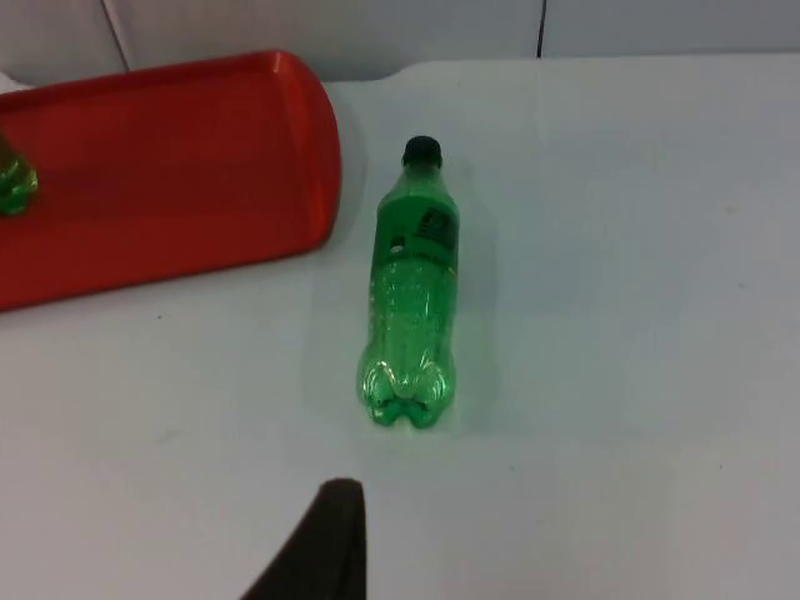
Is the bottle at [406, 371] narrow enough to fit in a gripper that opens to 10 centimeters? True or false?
True.
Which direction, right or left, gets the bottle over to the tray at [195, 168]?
left
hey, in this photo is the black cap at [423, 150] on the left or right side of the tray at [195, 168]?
right
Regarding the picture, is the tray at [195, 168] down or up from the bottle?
up
